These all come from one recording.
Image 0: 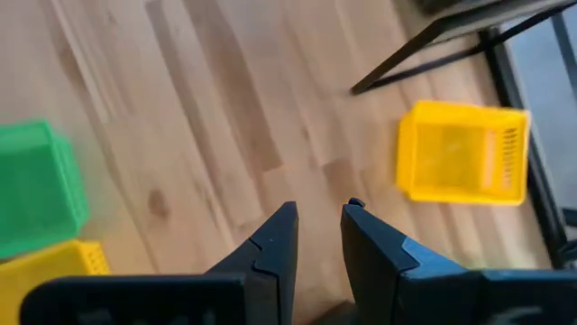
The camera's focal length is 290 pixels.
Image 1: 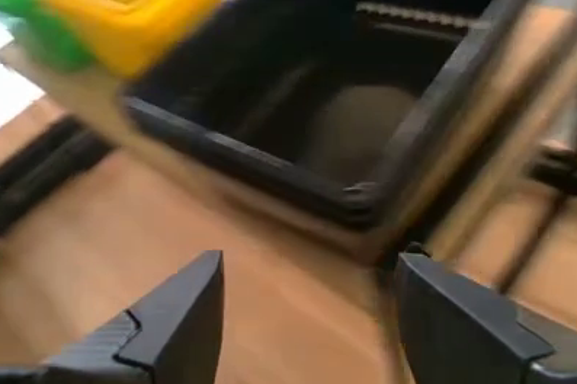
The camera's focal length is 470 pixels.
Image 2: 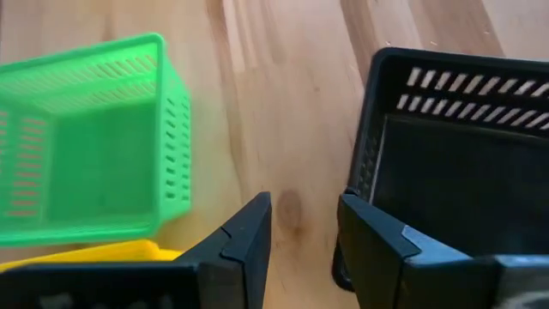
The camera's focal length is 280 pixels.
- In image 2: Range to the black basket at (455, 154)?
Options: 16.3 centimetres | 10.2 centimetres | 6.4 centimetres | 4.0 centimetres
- 16.3 centimetres
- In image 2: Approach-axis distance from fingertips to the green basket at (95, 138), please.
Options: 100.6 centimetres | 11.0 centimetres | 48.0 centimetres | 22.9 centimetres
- 11.0 centimetres
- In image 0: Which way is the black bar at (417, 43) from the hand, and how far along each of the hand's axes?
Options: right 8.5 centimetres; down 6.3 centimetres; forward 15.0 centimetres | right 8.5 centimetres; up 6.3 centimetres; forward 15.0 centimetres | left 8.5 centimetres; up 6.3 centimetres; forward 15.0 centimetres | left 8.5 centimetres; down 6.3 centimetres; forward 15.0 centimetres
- right 8.5 centimetres; up 6.3 centimetres; forward 15.0 centimetres
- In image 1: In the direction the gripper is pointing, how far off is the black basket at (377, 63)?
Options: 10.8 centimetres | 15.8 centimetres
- 15.8 centimetres
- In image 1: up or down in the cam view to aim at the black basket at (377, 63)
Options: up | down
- up
